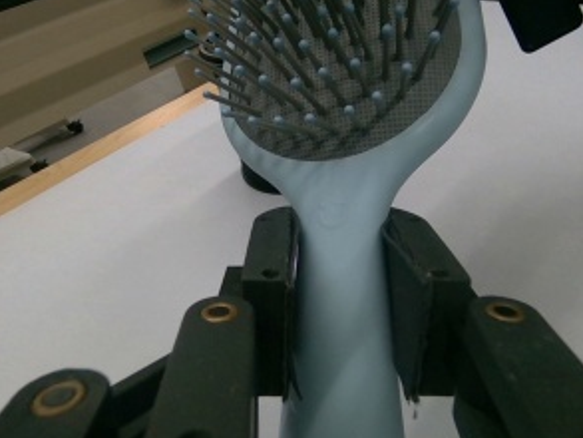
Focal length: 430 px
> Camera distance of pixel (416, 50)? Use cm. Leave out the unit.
8.5
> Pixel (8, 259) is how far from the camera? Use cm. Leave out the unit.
31.1
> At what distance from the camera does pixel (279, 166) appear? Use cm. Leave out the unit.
9.3
